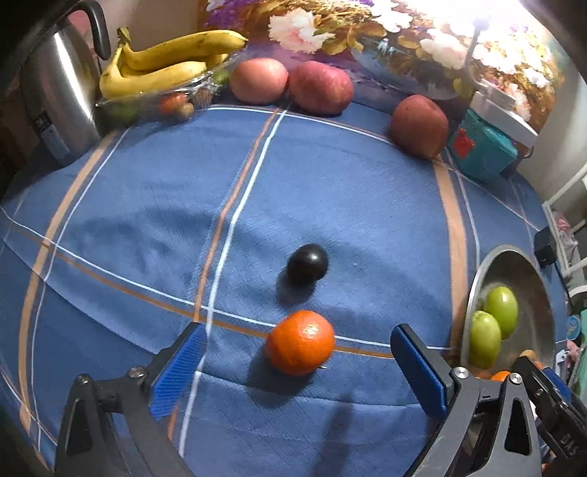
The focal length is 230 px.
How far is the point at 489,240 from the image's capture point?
0.621 feet

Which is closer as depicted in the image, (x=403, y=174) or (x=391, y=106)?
(x=403, y=174)

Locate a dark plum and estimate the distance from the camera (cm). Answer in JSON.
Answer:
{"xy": [307, 262], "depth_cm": 13.4}

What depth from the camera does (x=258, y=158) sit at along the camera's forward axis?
188 mm

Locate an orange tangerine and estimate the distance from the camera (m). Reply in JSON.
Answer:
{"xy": [300, 342], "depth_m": 0.106}

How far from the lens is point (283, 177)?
0.596 feet

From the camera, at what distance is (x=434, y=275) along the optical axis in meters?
0.162

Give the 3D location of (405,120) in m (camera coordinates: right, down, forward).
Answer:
(0.118, -0.150, 0.191)

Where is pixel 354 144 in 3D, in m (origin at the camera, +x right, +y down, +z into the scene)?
(0.061, -0.120, 0.210)

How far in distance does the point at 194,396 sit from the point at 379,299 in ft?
0.465

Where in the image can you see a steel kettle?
(59, 106)

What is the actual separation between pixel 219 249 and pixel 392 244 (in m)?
0.132

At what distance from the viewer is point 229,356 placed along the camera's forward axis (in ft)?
0.418

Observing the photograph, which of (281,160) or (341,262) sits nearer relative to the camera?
(341,262)

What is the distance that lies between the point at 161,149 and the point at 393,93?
0.302 metres

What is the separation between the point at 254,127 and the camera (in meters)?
0.204

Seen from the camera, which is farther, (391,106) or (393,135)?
(391,106)

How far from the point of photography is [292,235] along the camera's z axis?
16.3 cm

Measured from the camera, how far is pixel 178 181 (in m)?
0.170

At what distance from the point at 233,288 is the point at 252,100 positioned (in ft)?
0.718
